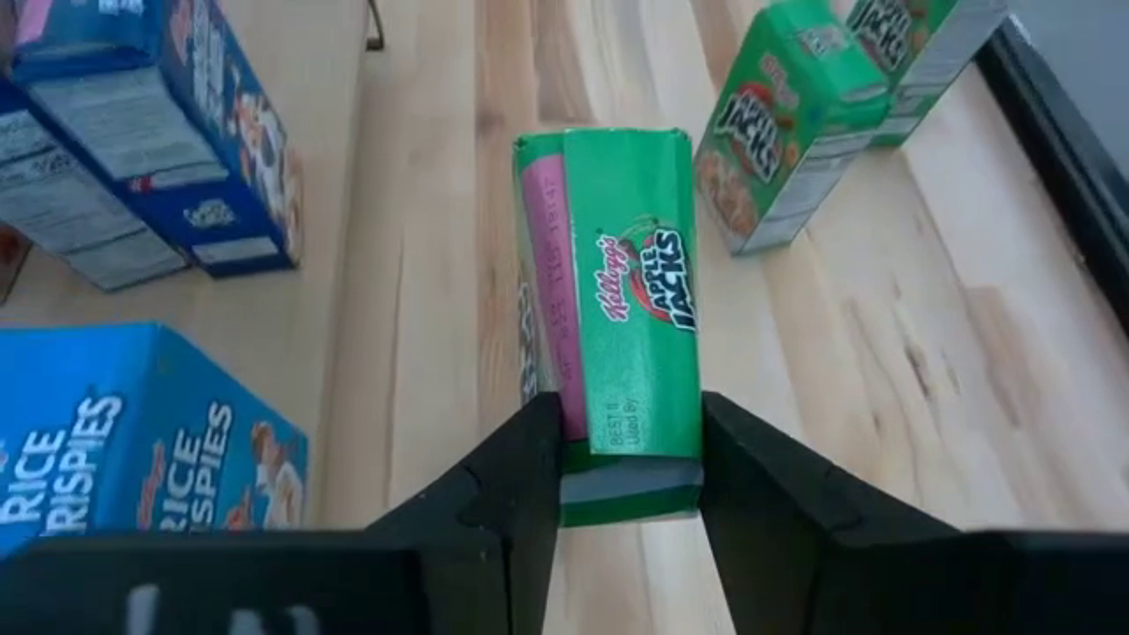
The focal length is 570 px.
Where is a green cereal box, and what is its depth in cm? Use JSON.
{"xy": [602, 179], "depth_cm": 11.1}
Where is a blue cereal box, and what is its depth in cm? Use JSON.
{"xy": [131, 67], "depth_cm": 17.4}
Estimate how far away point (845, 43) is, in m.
0.26
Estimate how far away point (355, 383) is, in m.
0.31
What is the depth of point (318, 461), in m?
0.25
